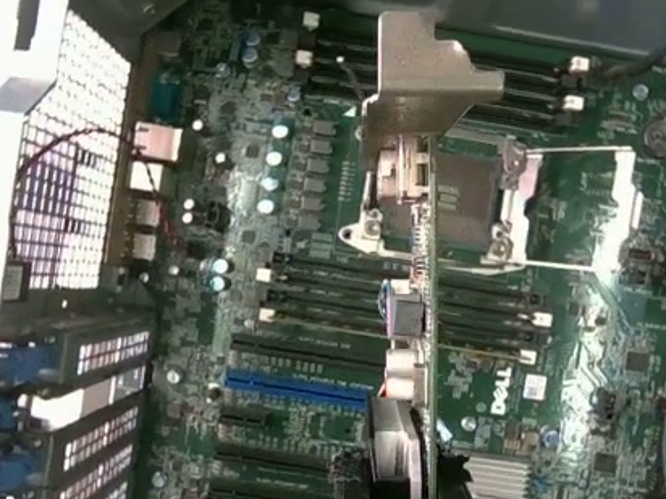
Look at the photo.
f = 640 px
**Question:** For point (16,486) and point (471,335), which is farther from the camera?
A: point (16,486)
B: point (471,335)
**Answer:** B

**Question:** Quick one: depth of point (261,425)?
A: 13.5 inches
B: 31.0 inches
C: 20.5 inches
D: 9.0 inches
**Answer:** A

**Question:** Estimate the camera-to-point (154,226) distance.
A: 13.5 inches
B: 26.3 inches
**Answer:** A

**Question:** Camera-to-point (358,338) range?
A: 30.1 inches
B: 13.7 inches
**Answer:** B

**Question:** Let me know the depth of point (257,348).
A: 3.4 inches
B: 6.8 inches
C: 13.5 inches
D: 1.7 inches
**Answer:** C

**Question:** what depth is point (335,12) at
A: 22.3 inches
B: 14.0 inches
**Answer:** B

